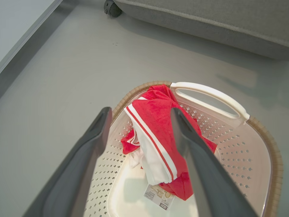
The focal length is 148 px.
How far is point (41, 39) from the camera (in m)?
0.527
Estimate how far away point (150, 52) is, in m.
0.436
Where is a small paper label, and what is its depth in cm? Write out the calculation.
Pixel: (159, 197)
Edge pixels: (146, 188), (170, 203)
Span in pixels = sqrt((170 - 146)**2 + (203 - 188)**2) = 28 px
Real span ~ 5.7 cm
Depth = focal length * real span / span in pixels = 148 * 5.7 / 28 = 30.1 cm
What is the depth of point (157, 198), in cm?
30.6
